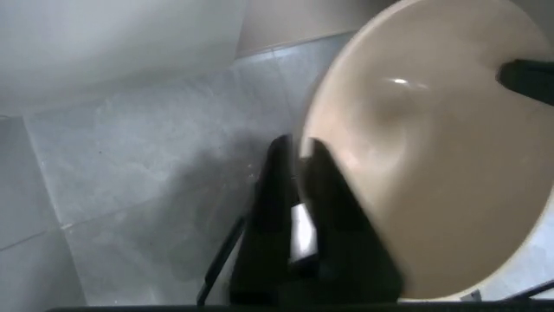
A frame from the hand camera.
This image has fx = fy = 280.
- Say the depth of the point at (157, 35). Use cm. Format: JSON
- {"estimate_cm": 33.0}
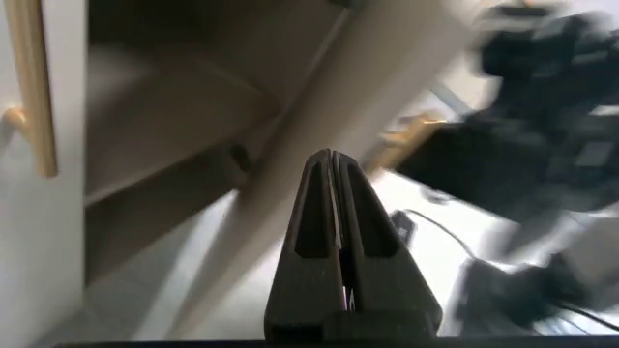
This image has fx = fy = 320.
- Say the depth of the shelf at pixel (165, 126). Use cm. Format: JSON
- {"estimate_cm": 42.6}
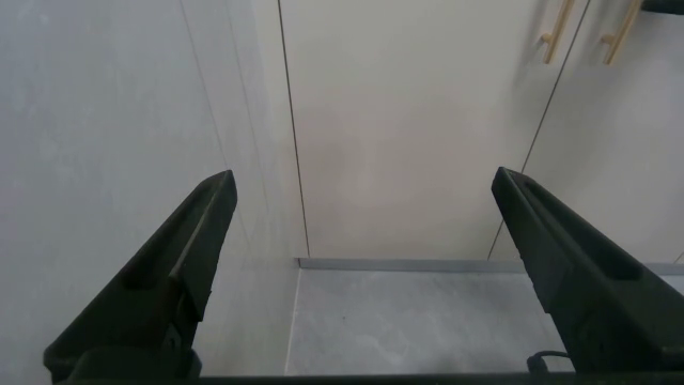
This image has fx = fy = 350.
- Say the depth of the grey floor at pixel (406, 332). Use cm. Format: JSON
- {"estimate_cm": 75.7}
